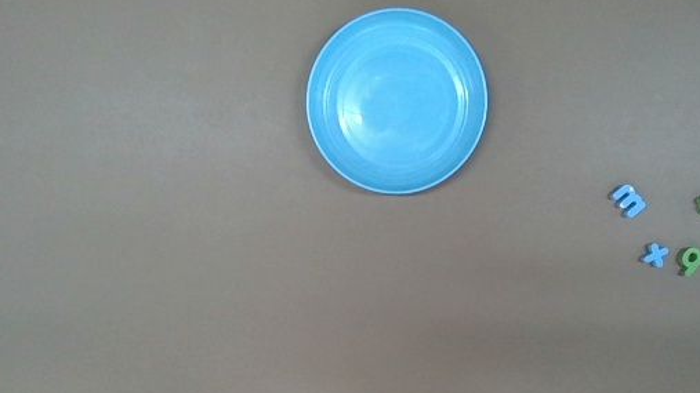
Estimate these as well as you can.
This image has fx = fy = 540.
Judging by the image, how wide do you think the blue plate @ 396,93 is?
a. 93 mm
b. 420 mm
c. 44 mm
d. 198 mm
d
